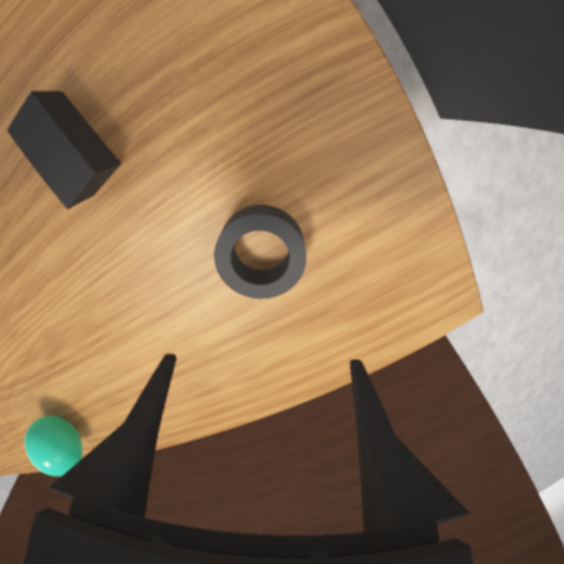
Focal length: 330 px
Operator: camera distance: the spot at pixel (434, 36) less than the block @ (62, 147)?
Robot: Nope.
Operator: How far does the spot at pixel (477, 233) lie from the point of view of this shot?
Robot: 36.0 in.
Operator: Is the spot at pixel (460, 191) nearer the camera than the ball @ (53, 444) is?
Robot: Nope.
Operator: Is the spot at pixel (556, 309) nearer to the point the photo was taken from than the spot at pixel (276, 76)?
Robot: Nope.
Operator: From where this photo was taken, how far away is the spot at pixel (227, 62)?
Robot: 5.5 in.
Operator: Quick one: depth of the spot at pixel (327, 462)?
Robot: 18.4 in.
